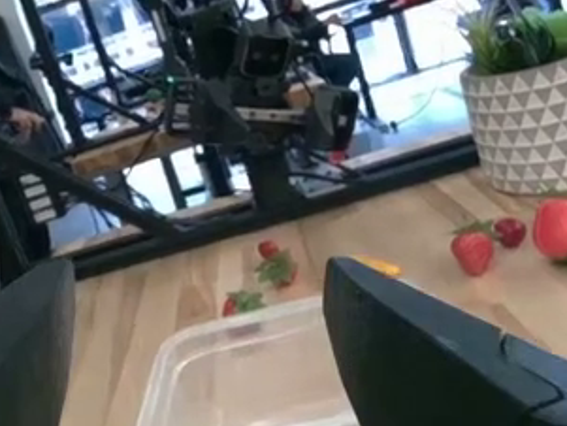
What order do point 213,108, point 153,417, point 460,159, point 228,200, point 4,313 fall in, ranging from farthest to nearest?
point 228,200
point 460,159
point 213,108
point 153,417
point 4,313

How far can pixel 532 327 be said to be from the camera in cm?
45.7

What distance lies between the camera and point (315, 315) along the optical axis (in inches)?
16.31

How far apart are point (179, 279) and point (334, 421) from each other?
32.7 cm

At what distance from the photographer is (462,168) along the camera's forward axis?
77.9cm

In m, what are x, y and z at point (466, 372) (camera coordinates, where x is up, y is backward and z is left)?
(-0.018, -0.075, -0.020)

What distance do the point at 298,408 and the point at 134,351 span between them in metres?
0.195

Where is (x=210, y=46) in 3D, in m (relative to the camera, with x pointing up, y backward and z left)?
(0.166, -0.604, 0.074)

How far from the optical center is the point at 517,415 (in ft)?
0.221

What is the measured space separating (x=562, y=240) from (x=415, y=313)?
0.456m

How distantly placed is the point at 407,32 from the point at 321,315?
3.770 meters

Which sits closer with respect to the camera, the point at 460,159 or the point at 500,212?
the point at 500,212

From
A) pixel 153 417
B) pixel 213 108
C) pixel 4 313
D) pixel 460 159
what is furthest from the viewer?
pixel 460 159

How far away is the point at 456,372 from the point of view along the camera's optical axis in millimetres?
76

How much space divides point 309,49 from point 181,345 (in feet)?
1.099

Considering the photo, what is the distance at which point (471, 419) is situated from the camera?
0.074 meters

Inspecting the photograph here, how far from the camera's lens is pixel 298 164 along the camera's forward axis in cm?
79.6

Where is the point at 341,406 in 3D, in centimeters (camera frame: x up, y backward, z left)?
(-12.5, -42.1, -3.5)

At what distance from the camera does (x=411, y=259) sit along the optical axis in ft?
1.950

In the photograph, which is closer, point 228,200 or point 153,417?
point 153,417

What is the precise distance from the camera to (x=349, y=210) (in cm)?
75.8

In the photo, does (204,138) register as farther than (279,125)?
No

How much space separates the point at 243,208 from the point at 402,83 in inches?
132.25
